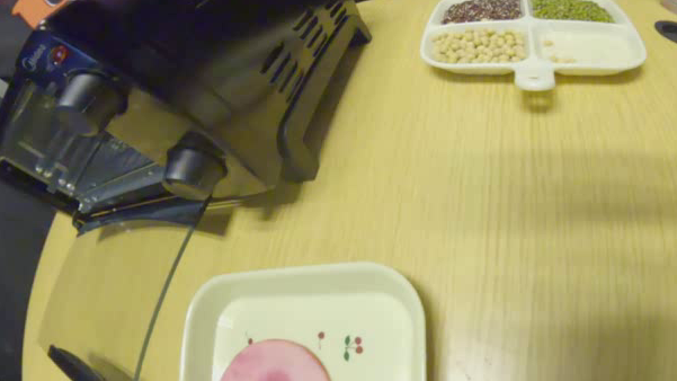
So how far away from us is point (153, 204) in this picture? (in inches)
10.5 inches
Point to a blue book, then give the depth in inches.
no blue book in this image
Does point (599, 303) lie farther from the camera than the white square plate @ (377, 311)?
no
What's the depth to point (384, 379)? (in inches)
5.2 inches
